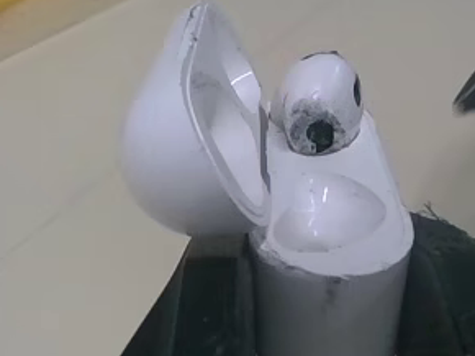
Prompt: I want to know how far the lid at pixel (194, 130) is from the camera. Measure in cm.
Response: 7.3 centimetres from the camera.

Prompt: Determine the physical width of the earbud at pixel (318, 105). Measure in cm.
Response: Close to 1.3 centimetres.

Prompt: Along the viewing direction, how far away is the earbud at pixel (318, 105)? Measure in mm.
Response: That's 90 millimetres.

